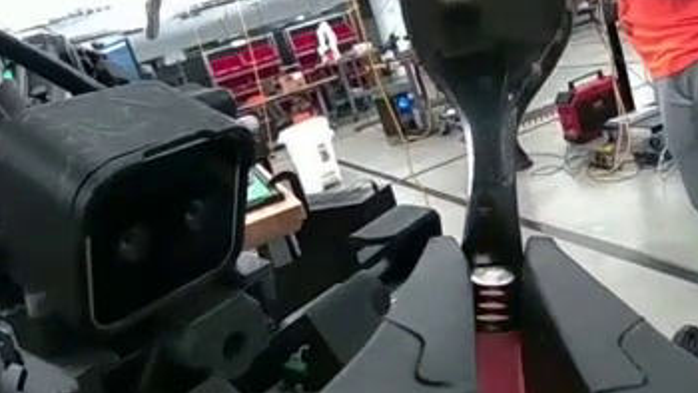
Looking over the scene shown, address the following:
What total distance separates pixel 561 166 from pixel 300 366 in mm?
4641

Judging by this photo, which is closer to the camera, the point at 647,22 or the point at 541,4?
the point at 541,4

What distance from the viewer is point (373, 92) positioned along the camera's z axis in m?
5.742

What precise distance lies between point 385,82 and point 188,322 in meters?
5.672

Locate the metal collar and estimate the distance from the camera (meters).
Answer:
(487,290), 0.095 meters

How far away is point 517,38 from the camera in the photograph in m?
0.095

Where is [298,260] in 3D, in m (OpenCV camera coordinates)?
(-0.167, 0.218, 2.280)

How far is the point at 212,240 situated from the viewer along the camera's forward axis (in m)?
0.181

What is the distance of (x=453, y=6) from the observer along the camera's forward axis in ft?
0.314

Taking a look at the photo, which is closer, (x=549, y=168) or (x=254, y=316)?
(x=254, y=316)

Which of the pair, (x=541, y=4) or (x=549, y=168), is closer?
(x=541, y=4)

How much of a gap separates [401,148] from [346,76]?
859 millimetres

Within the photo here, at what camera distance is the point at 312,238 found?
2.550 metres

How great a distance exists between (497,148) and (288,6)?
5.654 metres

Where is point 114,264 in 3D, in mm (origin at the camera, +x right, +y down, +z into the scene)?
(-56, 16, 165)

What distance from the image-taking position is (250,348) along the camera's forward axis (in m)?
0.183

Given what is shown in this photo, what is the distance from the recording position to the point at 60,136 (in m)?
0.163

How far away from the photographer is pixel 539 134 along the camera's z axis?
5.417 m
